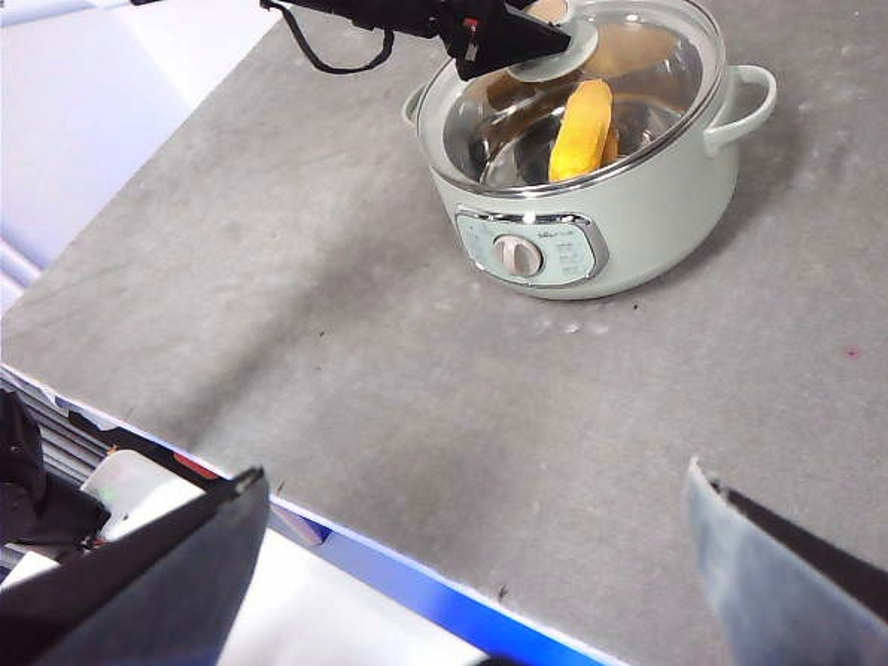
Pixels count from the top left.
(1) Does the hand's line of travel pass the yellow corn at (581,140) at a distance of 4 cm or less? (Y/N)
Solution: N
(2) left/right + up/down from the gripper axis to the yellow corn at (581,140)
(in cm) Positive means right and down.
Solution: (7.0, -4.0)
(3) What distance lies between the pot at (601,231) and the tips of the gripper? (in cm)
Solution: 36.9
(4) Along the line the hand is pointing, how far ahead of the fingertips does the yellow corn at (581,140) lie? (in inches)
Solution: 16.1
